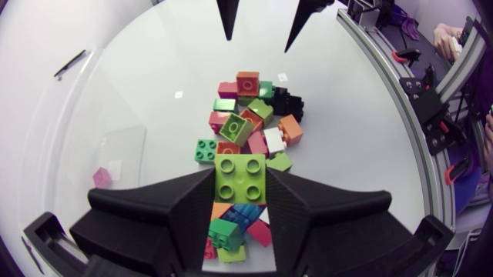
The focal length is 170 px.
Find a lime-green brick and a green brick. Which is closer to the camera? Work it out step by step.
Lime-green brick: pixel (263, 110), depth ≈ 23.7 cm
Green brick: pixel (240, 168), depth ≈ 10.6 cm
Comparison: 10.6 < 23.7
Closer: green brick
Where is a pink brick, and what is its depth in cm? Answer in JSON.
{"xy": [102, 178], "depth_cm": 15.8}
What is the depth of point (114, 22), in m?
0.609
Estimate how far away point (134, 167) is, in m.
0.238
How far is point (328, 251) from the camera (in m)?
0.030
